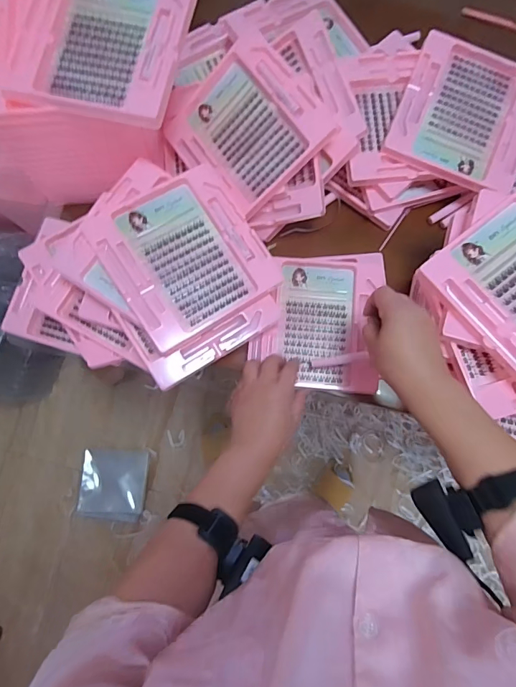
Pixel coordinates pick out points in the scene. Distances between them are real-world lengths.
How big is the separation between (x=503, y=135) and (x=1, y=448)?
5.397 ft

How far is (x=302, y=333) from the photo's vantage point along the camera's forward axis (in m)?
0.62

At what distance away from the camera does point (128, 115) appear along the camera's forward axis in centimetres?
48.4

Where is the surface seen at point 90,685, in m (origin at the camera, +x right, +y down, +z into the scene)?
(-0.108, 0.221, 0.261)

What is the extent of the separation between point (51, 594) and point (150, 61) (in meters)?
1.57

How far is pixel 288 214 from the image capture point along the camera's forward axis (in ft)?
2.00

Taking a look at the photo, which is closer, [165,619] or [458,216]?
[165,619]

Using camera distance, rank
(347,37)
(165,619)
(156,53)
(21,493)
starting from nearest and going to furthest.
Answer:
1. (165,619)
2. (156,53)
3. (347,37)
4. (21,493)

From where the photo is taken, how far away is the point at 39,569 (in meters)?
1.37

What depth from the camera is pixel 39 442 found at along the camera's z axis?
1464mm

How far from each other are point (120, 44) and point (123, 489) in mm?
1203

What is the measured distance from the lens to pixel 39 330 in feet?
2.12

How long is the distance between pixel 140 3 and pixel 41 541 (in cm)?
150.1

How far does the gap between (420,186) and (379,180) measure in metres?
0.08

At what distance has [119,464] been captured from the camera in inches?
52.51

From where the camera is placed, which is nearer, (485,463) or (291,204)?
(485,463)

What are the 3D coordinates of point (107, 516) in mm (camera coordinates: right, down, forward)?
(-485, 558, 1315)

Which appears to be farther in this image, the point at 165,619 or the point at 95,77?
the point at 95,77

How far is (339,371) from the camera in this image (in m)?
0.60

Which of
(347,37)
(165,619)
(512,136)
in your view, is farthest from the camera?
(347,37)

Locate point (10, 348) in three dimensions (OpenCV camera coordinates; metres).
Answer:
(-0.739, 0.015, 1.236)

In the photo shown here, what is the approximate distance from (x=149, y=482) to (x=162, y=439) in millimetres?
147

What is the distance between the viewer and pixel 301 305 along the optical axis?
2.049ft
